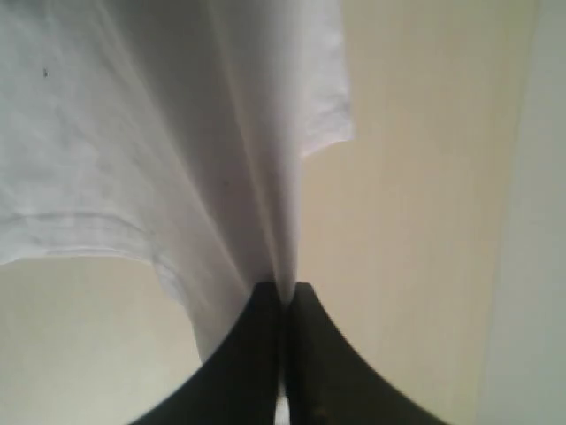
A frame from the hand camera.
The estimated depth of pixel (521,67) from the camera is 38.7 centimetres.
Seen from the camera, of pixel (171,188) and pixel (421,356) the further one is pixel (421,356).
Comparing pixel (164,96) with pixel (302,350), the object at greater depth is pixel (164,96).
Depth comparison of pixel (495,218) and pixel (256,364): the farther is pixel (495,218).
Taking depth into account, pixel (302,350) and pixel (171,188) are 17.5 centimetres apart.
